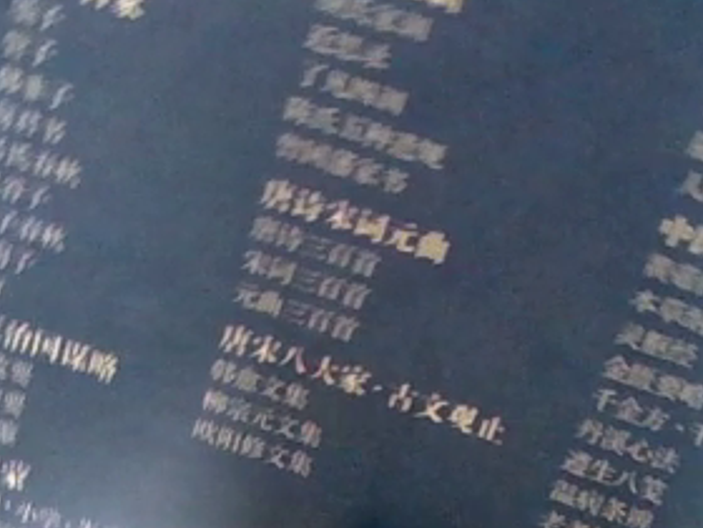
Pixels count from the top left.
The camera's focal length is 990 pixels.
Q: how far the point at (480, 406) from the point at (264, 13)
In millimetres, please. Leave out the unit.
A: 43
Q: What's the depth of the point at (480, 406) in this frame (millimetres)? Leave out the unit.
A: 96
Q: What depth does the camera see the point at (264, 13) at (millimetres)? Leave out the unit.
A: 91
Q: Need depth of the point at (267, 297) from the camera. In millimetres, please. Leave out the unit.
A: 98
Q: Need depth of the point at (335, 338) from the camera. In millimetres, please. Leave out the unit.
A: 97
Q: How far does the camera sit from the point at (423, 159) (millimetres)? Leave out the unit.
A: 91
Q: I want to know how far the point at (239, 38) is from the camera. In millimetres, please. Leave out the unit.
A: 92
Q: Depth of the point at (247, 174) from the viewer (millimetres)? Leave out the unit.
A: 95
